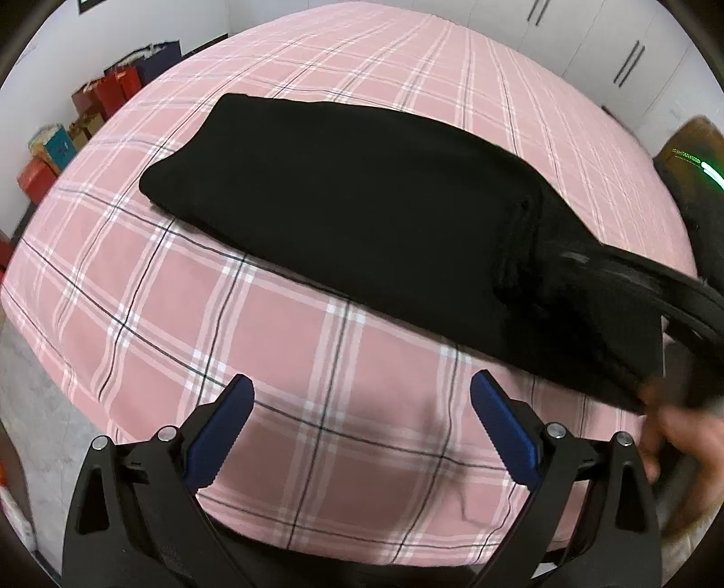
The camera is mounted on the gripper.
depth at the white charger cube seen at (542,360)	not in frame
